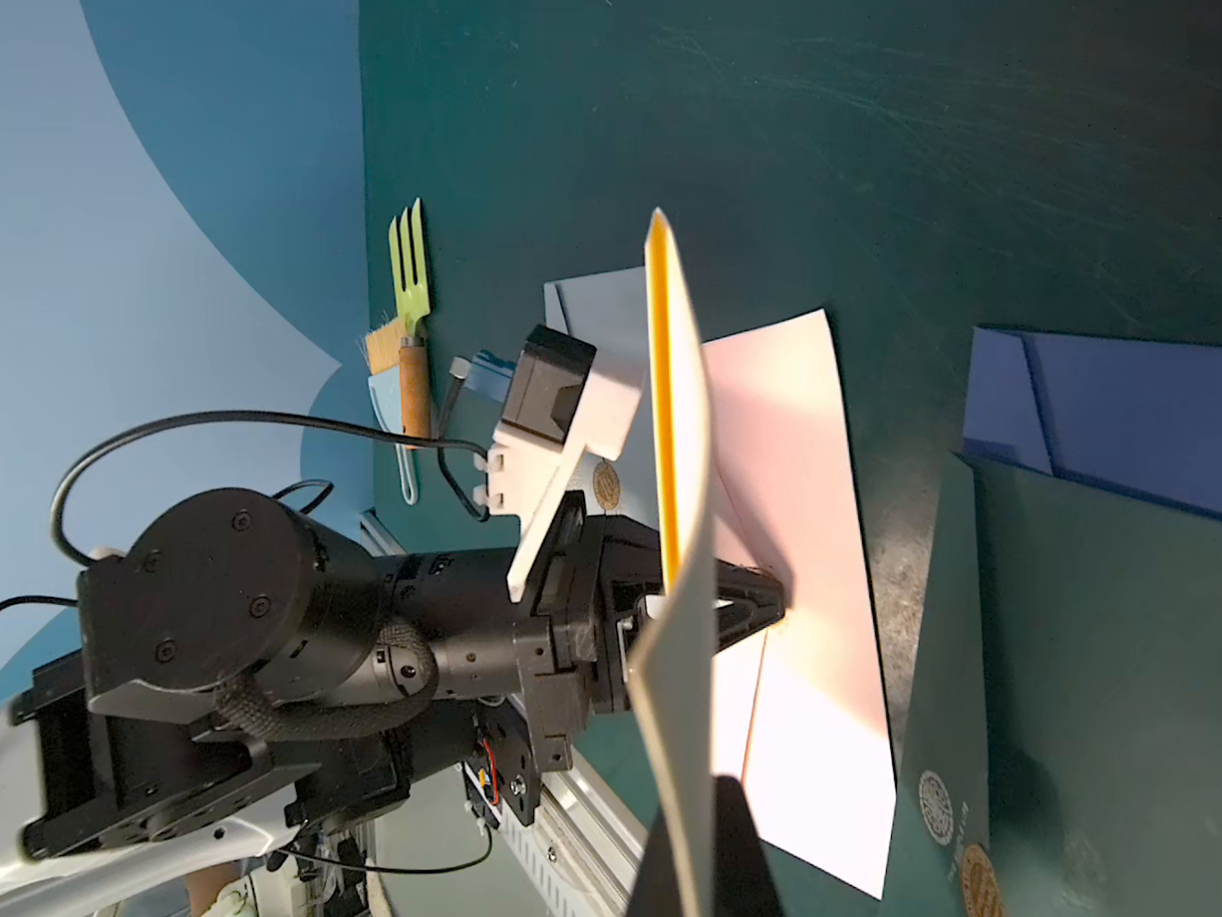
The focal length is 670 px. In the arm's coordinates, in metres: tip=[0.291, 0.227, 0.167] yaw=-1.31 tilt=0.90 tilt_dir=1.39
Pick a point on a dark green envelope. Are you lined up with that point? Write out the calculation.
Dark green envelope: pixel (1174, 709)
Where the gripper would land if lowered vertically: (1083, 579)
Gap right in the picture ≈ 0.025 m
Gap up in the picture ≈ -0.028 m
Picture right, in the arm's axes = (cos(yaw), sin(yaw)) = (cos(-1.31), sin(-1.31)) = (0.258, -0.966)
Picture up, in the arm's axes = (-sin(yaw), cos(yaw)) = (0.966, 0.258)
Move = gap right * picture right + gap up * picture up = 0.025 * (0.258, -0.966) + (-0.028) * (0.966, 0.258) = (-0.021, -0.031) m
Goal = tip + move = (0.291, 0.227) + (-0.021, -0.031) = (0.270, 0.196) m
Distance to move = sqrt((-0.021)^2 + (-0.031)^2) = 0.037 m
Lined up (within 0.02 m)? 0.037 >= 0.02, so no
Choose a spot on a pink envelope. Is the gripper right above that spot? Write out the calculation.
Pink envelope: pixel (800, 459)
Where the gripper would land if lowered vertically: (1083, 579)
Gap right in the picture ≈ -0.106 m
Gap up in the picture ≈ 0.021 m
Picture right, in the arm's axes = (cos(yaw), sin(yaw)) = (cos(-1.31), sin(-1.31)) = (0.258, -0.966)
Picture up, in the arm's axes = (-sin(yaw), cos(yaw)) = (0.966, 0.258)
Move = gap right * picture right + gap up * picture up = -0.106 * (0.258, -0.966) + 0.021 * (0.966, 0.258) = (-0.007, 0.108) m
Goal = tip + move = (0.291, 0.227) + (-0.007, 0.108) = (0.284, 0.335) m
Distance to move = sqrt((-0.007)^2 + 0.108^2) = 0.108 m
Lined up (within 0.02 m)? 0.108 >= 0.02, so no
